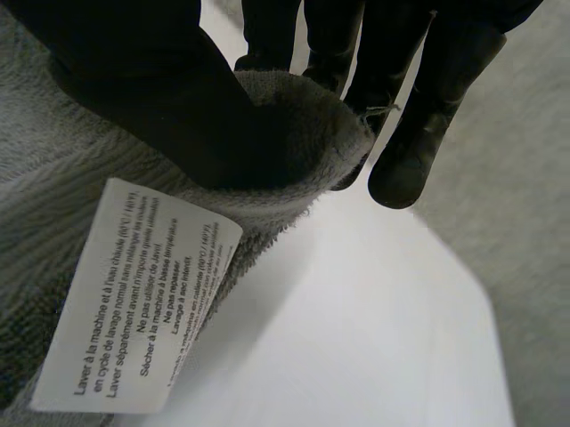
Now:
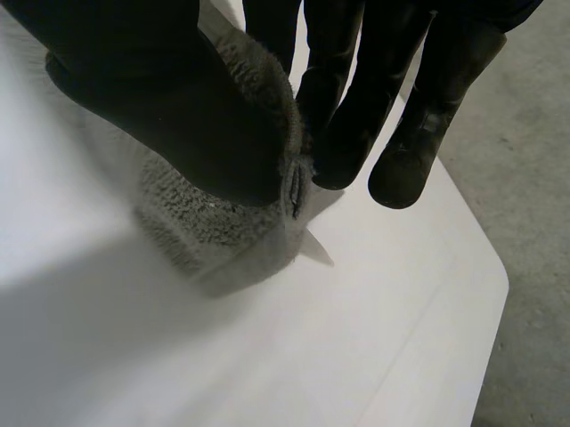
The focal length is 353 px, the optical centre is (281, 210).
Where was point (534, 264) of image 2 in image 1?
[509, 270]
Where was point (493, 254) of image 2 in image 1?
[464, 270]
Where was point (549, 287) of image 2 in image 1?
[531, 292]
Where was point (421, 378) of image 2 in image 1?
out of view
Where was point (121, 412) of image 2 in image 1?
out of view
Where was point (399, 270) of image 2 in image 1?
[379, 340]
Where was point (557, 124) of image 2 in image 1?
[495, 111]
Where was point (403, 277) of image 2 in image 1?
[387, 348]
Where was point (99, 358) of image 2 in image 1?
out of view
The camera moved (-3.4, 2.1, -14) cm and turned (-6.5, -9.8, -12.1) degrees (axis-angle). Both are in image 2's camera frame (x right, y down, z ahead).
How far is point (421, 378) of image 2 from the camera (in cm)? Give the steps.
Match in image 1: out of view, so can't triangulate
Estimated depth ≈ 37.4 cm
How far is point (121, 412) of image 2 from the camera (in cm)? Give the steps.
Match in image 1: out of view, so can't triangulate
Estimated depth ≈ 19.7 cm
